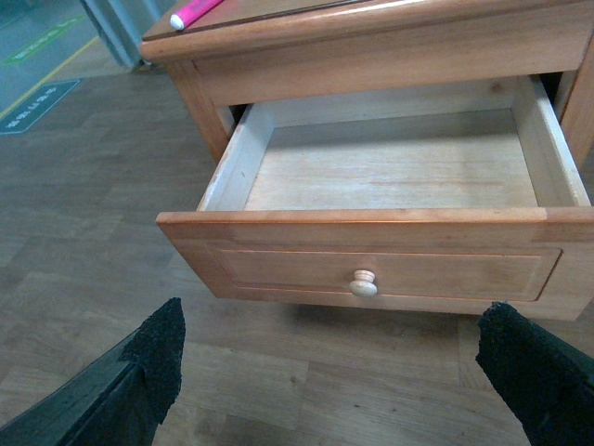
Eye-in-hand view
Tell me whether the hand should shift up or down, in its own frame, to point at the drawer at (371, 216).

Move the gripper down.

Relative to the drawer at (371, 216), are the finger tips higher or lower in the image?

In the image, the finger tips appear lower than the drawer at (371, 216).

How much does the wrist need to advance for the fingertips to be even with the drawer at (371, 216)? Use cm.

16.3 cm along the approach axis.

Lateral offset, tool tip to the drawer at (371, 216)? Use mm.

About 46 mm right.

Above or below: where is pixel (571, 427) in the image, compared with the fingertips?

Pixel (571, 427) appears below the fingertips in the image.

